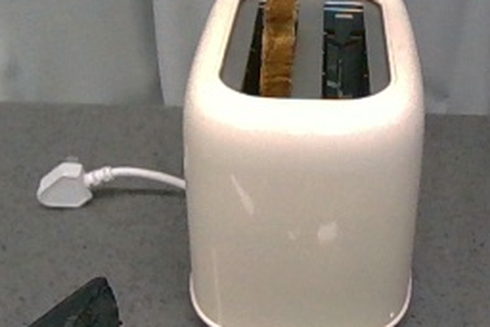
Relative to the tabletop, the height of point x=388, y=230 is 3.7 inches.
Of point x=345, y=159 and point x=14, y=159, point x=14, y=159 is lower.
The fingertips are 10.9 inches off the tabletop.
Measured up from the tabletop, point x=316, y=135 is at 6.1 inches.
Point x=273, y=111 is 6.4 inches above the tabletop.
